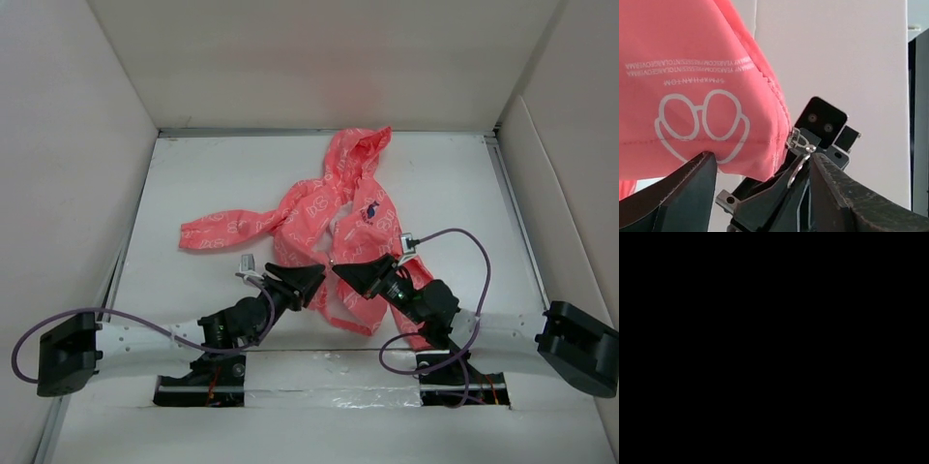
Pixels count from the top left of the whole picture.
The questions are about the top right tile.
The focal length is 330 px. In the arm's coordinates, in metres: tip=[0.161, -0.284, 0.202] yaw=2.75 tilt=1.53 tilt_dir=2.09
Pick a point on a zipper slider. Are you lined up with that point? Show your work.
Zipper slider: at (798, 141)
Where the gripper would land if lowered straight down: (755, 157)
Gap right in the image ≈ 0.004 m
Gap up in the image ≈ -0.123 m (measured in the arm's xy plane; from this camera angle, the point appears above the landing spot)
Image right, in the arm's axes = (cos(yaw), sin(yaw)) = (cos(2.75), sin(2.75)) = (-0.924, 0.382)
Image up, in the arm's axes = (-sin(yaw), cos(yaw)) = (-0.382, -0.924)
Move = gap right × image right + gap up × image up = 0.004 × (-0.924, 0.382) + (-0.123) × (-0.382, -0.924) = (0.043, 0.115) m
Target = tip + move = (0.161, -0.284) + (0.043, 0.115) = (0.204, -0.169) m
Distance to move = √(0.043² + 0.115²) = 0.123 m
Lined up (within 0.02 m)? 0.123 ≥ 0.02, so no
